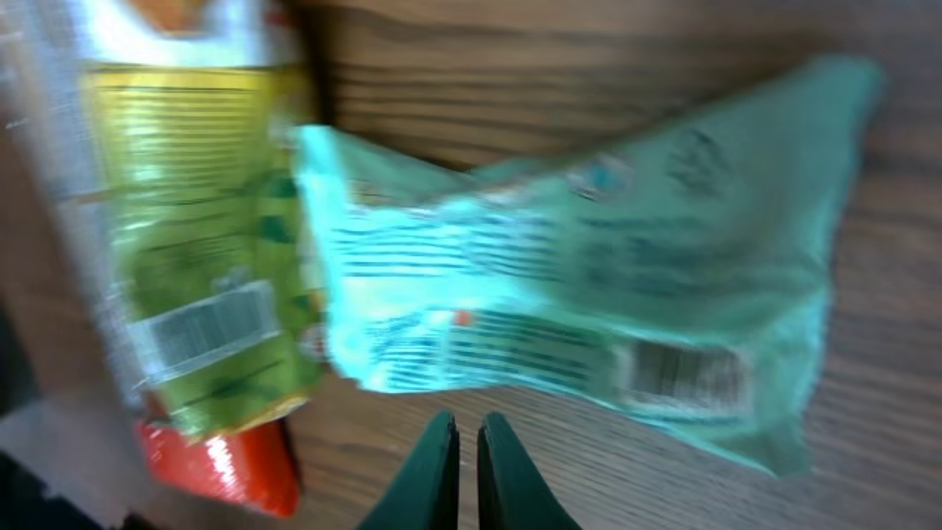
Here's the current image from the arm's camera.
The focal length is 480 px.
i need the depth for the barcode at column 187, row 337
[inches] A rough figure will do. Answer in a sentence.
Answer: In this image, the depth of the barcode at column 187, row 337 is roughly 5 in.
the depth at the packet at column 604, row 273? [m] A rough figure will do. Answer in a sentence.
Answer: The camera is separated from the packet at column 604, row 273 by 0.10 m.
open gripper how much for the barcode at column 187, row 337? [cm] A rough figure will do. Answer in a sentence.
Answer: To fit around the barcode at column 187, row 337, the fingers should spread 2 cm.
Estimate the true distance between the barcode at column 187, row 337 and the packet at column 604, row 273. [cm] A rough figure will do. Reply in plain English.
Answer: Straight-line distance, the barcode at column 187, row 337 to the packet at column 604, row 273: 12 cm.
